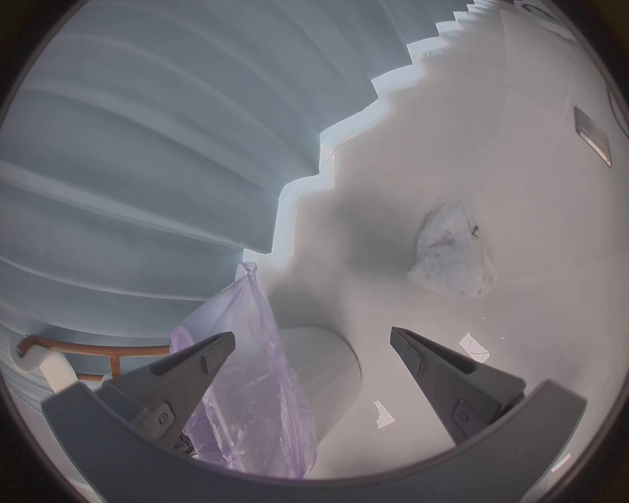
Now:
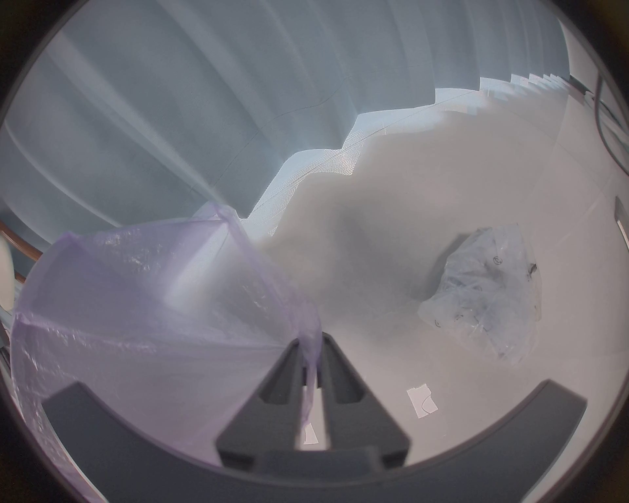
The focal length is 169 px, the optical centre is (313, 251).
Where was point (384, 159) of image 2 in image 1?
[355, 168]
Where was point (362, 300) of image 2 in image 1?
[373, 282]
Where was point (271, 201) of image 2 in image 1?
[282, 230]
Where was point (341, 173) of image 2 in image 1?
[326, 188]
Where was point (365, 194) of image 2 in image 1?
[350, 204]
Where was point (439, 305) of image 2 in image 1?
[415, 273]
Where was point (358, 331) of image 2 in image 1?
[378, 303]
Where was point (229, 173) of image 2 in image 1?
[246, 226]
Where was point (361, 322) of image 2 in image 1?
[378, 296]
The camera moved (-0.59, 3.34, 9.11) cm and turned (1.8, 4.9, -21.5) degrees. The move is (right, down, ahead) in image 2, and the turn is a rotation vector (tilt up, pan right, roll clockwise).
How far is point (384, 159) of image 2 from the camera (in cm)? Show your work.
Match in image 1: (355, 168)
Lens distortion: too large to triangulate
Depth ≈ 26.7 cm
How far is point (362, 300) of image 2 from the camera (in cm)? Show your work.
Match in image 1: (373, 282)
Lens distortion: small
Without the rotation = (373, 282) rotated by (-1.8, -4.9, 21.5) degrees = (342, 304)
Disparity in x = 342 - 362 = -20 px
Pixels from centre = 342 - 313 = 29 px
Depth = (focal length × move right - pixels from centre × move ahead) / disparity = (169 × (-0.59) - 29 × 9.11) / (-20) = (-99.71 - 264.19) / (-20) = -363.9 / (-20) = 18.2 cm
